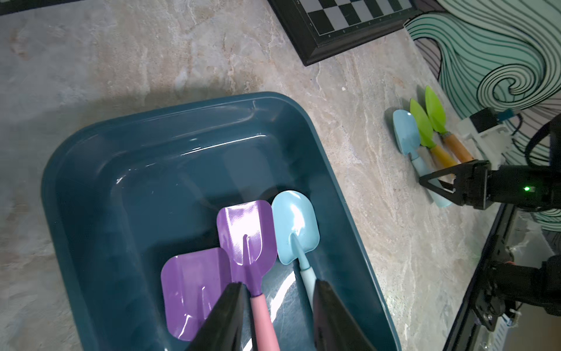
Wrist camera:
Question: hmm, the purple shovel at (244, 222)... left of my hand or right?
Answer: left

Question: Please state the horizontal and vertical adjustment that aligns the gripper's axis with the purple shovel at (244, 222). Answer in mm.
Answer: left 38 millimetres; down 55 millimetres

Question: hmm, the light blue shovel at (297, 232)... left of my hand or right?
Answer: right

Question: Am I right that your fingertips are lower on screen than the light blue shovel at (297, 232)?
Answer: yes

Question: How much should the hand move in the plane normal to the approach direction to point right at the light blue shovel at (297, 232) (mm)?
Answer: right 26 millimetres; down 89 millimetres

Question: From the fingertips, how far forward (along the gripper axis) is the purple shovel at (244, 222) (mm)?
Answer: 115 millimetres

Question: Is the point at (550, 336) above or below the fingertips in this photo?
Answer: below

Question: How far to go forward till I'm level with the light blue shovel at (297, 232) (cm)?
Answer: 13.7 centimetres

